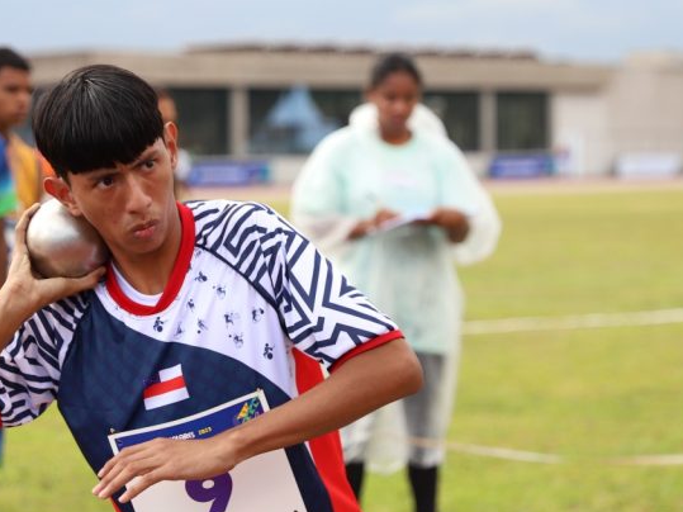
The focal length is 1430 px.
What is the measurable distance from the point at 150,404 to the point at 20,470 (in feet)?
19.5

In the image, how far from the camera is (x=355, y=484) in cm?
624

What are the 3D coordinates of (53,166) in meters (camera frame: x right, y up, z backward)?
(-0.52, 0.16, -2.59)

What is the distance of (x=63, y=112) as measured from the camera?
252cm

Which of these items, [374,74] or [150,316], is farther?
[374,74]

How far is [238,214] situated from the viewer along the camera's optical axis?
2752mm

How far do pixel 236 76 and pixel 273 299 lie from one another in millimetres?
70462

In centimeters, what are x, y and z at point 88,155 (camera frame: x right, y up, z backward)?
(-44, 18, -250)

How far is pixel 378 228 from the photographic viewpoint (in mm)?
6087

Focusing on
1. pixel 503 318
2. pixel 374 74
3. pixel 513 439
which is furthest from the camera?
pixel 503 318

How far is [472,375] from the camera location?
1153 cm

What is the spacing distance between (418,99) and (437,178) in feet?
1.22

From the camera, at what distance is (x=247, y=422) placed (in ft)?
8.46

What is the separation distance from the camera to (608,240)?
25890 mm

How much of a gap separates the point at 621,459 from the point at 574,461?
263 mm

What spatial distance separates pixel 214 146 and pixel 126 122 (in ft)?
232

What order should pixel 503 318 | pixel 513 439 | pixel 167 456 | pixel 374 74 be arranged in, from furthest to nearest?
1. pixel 503 318
2. pixel 513 439
3. pixel 374 74
4. pixel 167 456

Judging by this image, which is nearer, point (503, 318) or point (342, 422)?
point (342, 422)

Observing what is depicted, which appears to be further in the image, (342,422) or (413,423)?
(413,423)

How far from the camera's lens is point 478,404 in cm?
1026

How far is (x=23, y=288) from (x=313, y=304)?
0.53 m

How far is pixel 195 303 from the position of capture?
8.82 feet

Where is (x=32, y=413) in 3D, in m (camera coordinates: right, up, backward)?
(-0.61, -0.31, -2.83)
